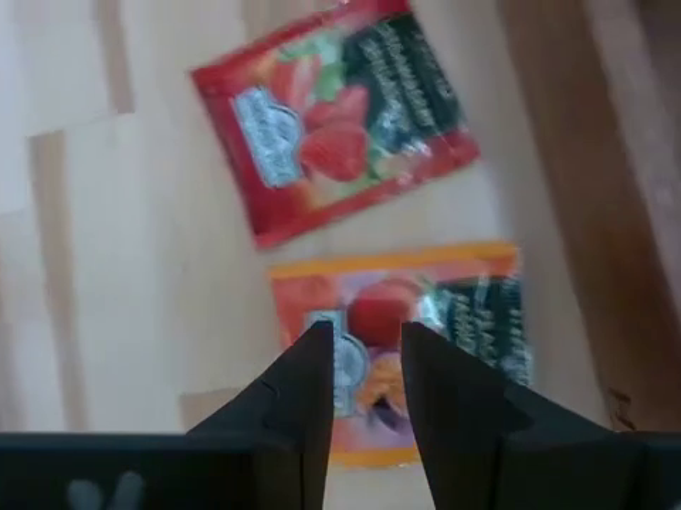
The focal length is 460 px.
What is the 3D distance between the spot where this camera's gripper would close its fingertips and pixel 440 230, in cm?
5.1

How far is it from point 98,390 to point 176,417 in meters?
0.03

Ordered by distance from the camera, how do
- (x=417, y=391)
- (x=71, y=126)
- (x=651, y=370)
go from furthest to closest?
(x=71, y=126) > (x=651, y=370) > (x=417, y=391)

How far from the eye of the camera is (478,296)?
142 mm

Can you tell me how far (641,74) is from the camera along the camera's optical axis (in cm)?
9.5

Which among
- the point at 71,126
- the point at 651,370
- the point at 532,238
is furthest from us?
the point at 71,126

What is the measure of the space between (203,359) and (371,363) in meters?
0.06

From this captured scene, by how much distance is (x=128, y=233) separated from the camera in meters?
0.16

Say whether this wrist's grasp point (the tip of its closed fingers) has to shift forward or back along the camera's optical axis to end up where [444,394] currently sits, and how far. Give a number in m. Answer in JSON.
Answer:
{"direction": "back", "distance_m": 0.032}

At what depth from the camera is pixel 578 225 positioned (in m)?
0.14

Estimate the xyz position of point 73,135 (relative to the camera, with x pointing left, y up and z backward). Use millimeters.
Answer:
(96, 43, -162)

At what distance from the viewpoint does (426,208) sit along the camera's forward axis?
0.15m

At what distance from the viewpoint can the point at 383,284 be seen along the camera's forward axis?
0.477 ft

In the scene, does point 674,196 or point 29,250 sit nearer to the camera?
point 674,196

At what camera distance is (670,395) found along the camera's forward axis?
4.55 inches

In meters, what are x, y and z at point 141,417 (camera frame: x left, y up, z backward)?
(0.067, -0.055, -0.152)

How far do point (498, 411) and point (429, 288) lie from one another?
0.08 m

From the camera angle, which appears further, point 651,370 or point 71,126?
point 71,126

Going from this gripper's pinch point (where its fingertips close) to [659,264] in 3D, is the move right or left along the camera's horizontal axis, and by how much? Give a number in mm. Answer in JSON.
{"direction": "right", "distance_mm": 58}

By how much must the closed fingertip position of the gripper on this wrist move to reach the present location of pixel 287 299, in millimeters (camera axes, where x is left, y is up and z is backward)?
(24, 5, -39)

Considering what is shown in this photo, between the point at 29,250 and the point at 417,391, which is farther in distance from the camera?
the point at 29,250

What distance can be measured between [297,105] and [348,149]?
2.2 centimetres

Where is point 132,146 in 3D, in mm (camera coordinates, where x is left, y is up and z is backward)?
(73, 38, -159)

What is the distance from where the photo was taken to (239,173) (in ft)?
0.49

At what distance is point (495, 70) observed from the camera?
0.15m

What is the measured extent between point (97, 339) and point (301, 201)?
0.281 ft

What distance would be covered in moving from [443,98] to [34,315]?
15.8 centimetres
